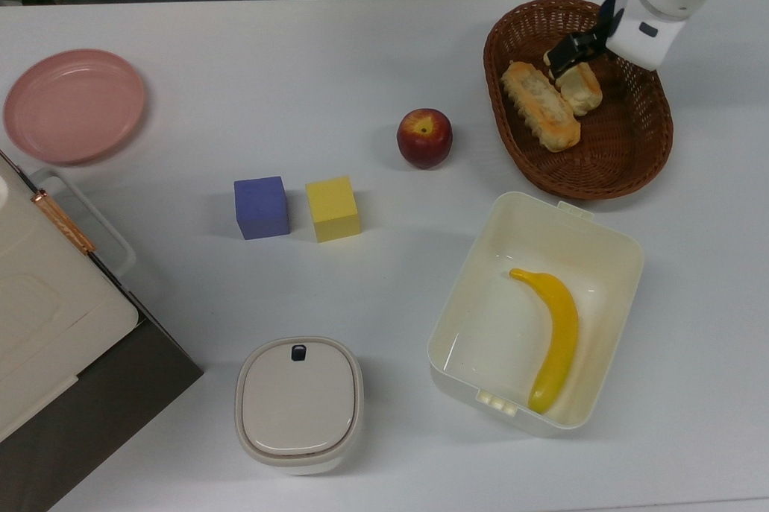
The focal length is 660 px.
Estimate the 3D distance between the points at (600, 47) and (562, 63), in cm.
5.2
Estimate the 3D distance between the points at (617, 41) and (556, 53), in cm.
14.6
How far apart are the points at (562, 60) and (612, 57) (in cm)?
13.0
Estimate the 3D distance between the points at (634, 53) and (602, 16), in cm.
10.1
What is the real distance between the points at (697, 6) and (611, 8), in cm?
10.3
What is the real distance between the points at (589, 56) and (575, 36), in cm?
4.7
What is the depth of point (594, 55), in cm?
85.7
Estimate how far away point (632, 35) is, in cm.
73.0
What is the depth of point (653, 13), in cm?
72.7
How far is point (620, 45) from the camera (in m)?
0.734
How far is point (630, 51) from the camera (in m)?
0.735
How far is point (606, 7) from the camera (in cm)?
79.9
